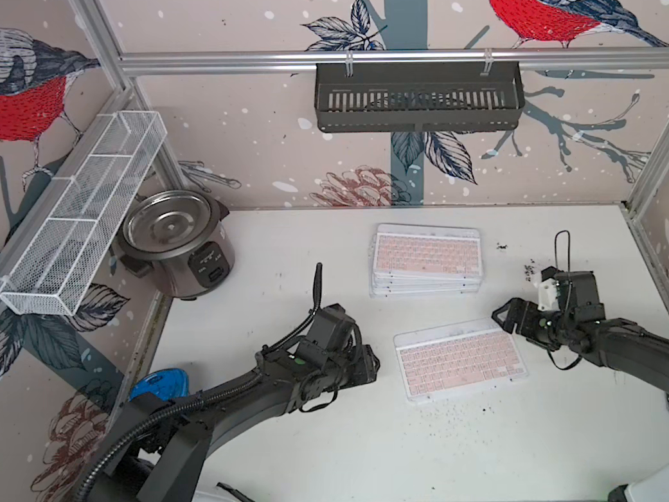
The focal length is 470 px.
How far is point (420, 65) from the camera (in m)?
0.931
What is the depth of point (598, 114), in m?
1.080
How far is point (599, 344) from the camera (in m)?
0.672
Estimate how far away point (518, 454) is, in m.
0.840
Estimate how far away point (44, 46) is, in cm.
78.3
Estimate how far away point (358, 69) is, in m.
0.944
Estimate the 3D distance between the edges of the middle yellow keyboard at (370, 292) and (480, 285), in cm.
24.8
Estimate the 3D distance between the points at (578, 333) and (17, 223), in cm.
87.4
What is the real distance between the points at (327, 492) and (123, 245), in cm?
61.9
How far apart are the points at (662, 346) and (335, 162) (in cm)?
84.0
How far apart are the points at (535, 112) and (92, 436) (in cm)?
113.8
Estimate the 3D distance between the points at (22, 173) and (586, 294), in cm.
91.7
